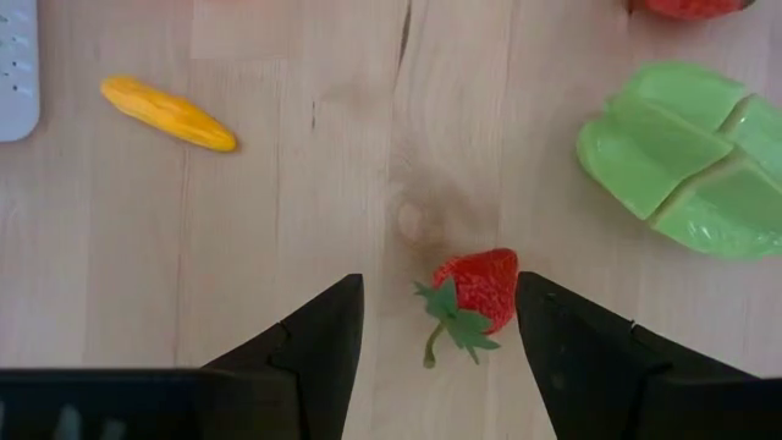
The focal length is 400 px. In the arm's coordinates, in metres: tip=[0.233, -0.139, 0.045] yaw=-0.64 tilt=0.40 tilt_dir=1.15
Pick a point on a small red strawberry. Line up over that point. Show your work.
Small red strawberry: pixel (471, 293)
Going straight down, the gripper lands at: (431, 280)
Offset right in the picture: about 0.013 m
Offset up in the picture: about -0.004 m
Picture right, in the arm's axes = (cos(yaw), sin(yaw)) = (cos(-0.64), sin(-0.64)) = (0.802, -0.597)
Picture up, in the arm's axes = (-sin(yaw), cos(yaw)) = (0.597, 0.802)
Move = offset right * picture right + offset up * picture up = 0.013 * (0.802, -0.597) + (-0.004) * (0.597, 0.802) = (0.008, -0.011) m
New position = tip + move = (0.233, -0.139) + (0.008, -0.011) = (0.241, -0.150) m
Distance to move = sqrt(0.008^2 + (-0.011)^2) = 0.014 m
Already lined up (within 0.02 m)? 0.014 < 0.02, so yes
